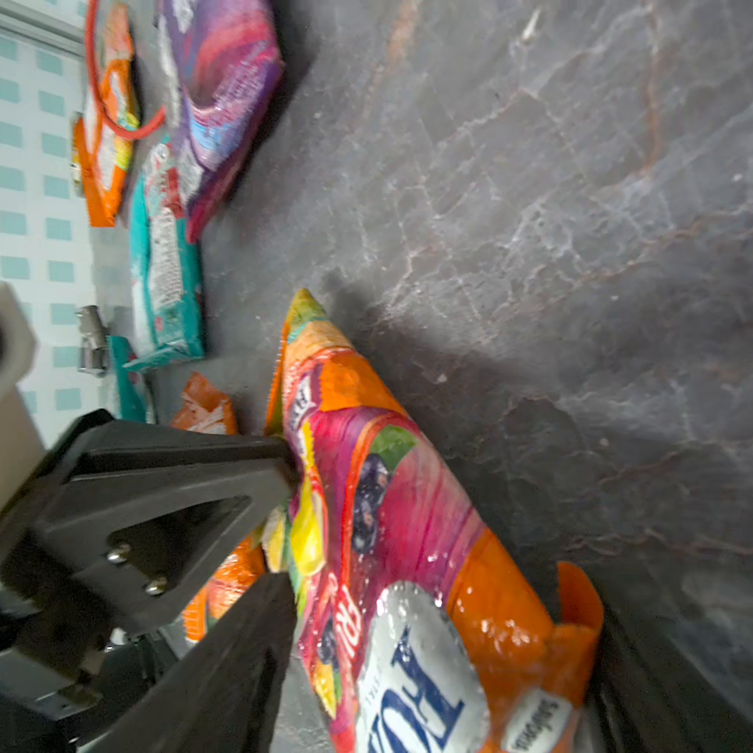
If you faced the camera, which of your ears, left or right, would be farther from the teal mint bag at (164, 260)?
left
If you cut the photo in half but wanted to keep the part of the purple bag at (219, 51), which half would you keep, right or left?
left
